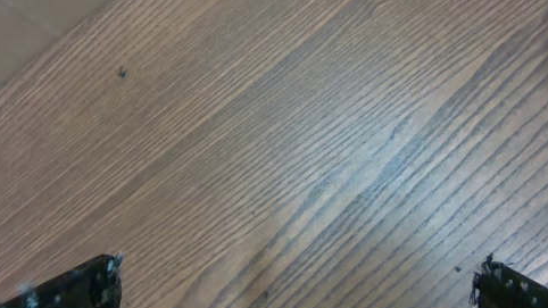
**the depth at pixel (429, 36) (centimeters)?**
Its depth is about 25.8 cm.

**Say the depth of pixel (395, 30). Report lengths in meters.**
Estimated at 0.266 m.

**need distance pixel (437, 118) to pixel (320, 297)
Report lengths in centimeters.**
Best guess: 14.3 cm.

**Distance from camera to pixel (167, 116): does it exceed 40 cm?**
no

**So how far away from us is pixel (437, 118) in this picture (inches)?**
I'd estimate 9.6 in.

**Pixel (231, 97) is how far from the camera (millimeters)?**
About 291 mm from the camera.

